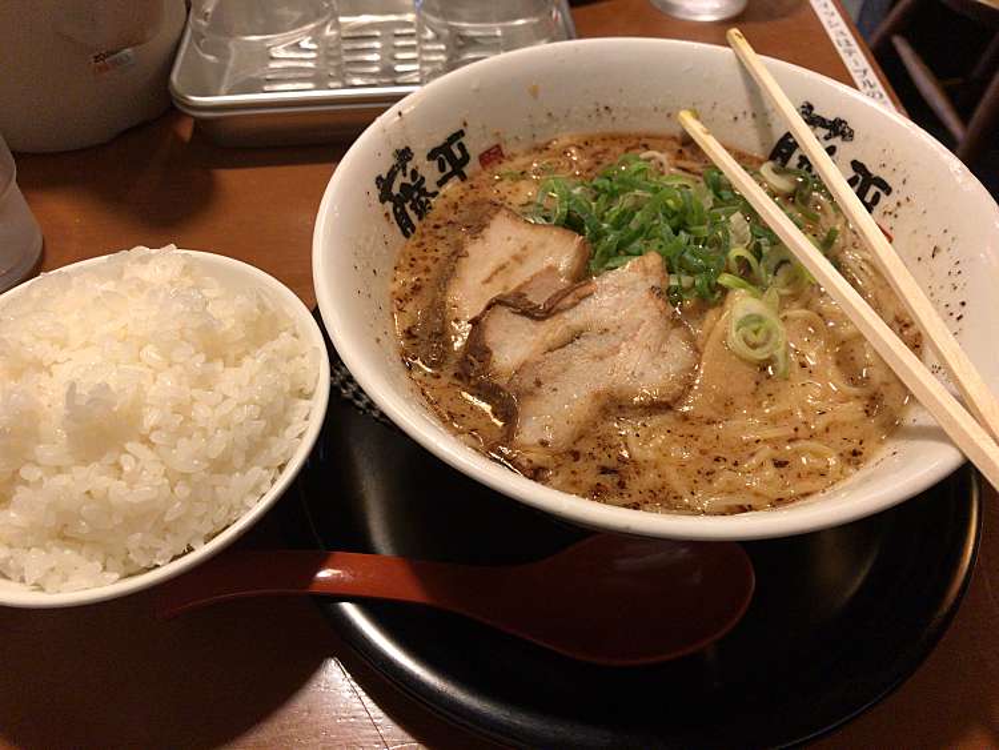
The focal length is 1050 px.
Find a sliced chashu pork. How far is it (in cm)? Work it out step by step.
Pixel: (585, 355)
Endpoints: (492, 381), (678, 323)
Span in pixels = √((678 − 492)² + (381 − 323)²) = 195 px
Real span ≈ 6.7 cm
Distance from the camera = focal length × real span ÷ span in pixels = 1050 × 6.7 ÷ 195 = 36.1 cm
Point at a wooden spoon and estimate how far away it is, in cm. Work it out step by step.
Pixel: (521, 598)
Endpoints: (161, 586), (749, 598)
Span in pixels = √((749 − 161)² + (598 − 586)²) = 588 px
Real span ≈ 18.5 cm
Distance from the camera = focal length × real span ÷ span in pixels = 1050 × 18.5 ÷ 588 = 33.0 cm
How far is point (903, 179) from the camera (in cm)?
38.3
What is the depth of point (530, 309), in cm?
36.6
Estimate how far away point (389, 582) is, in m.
0.327
